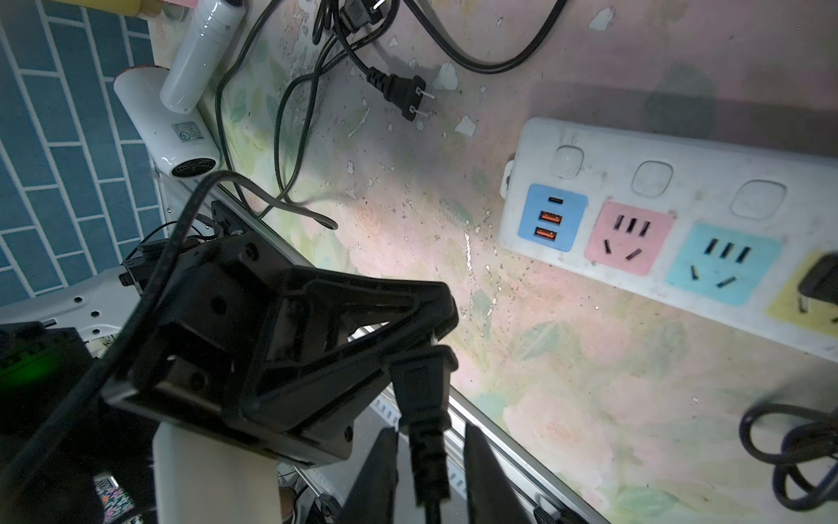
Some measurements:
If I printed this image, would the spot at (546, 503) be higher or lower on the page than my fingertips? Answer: Lower
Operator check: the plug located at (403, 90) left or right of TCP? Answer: Left
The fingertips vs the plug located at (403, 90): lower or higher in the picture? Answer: Lower
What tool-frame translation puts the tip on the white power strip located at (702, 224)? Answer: 139 mm to the right; 41 mm up; 80 mm forward
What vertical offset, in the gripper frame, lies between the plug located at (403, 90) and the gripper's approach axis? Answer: 102 mm up
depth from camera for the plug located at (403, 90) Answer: 227 mm
